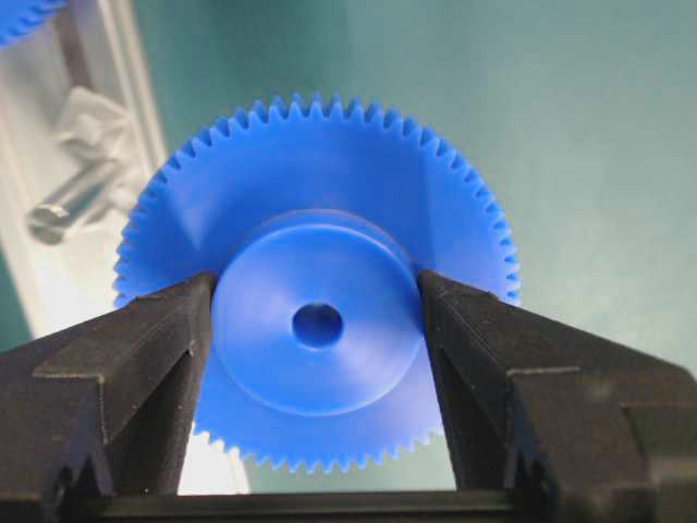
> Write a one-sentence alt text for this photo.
A dark two-fingered gripper holds a blue toothed gear by its hub above a green surface.
> How distant is pixel (560, 223) from pixel (480, 326) in millimeters? Answer in a sentence.
The straight-line distance between pixel (480, 326) and pixel (560, 223) is 174 mm.
> Give the depth of the shaft near (72, 202) relative to the camera. Give it in millimeters. Answer in a sentence.
The camera's distance to the shaft near (72, 202) comes out to 248 mm.
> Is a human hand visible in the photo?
No, there is no human hand in view.
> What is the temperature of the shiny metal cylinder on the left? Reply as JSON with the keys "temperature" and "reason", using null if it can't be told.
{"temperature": null, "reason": "The photo does not show how hot or cold the metal cylinder is."}
> Tell me how far it is between the small gear near (316, 315) and the shaft near (72, 202). Give it in millimeters. Answer in a sentence.
The Euclidean distance from the small gear near (316, 315) to the shaft near (72, 202) measures 128 mm.
